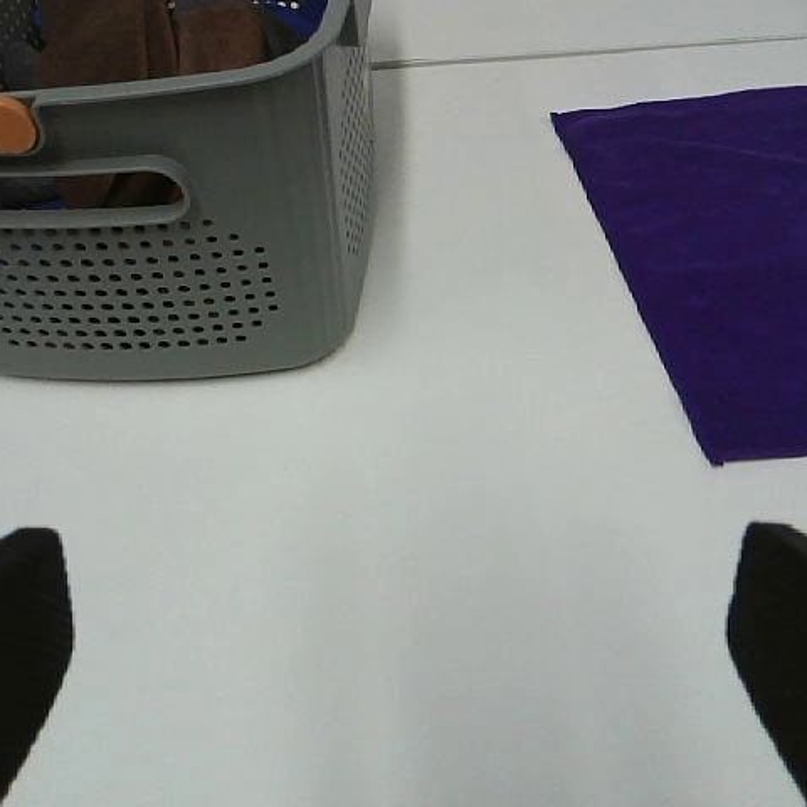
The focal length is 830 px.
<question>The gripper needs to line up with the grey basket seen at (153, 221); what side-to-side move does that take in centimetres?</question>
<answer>10.6cm left</answer>
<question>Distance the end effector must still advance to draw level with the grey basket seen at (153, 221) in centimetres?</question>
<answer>26.9cm</answer>
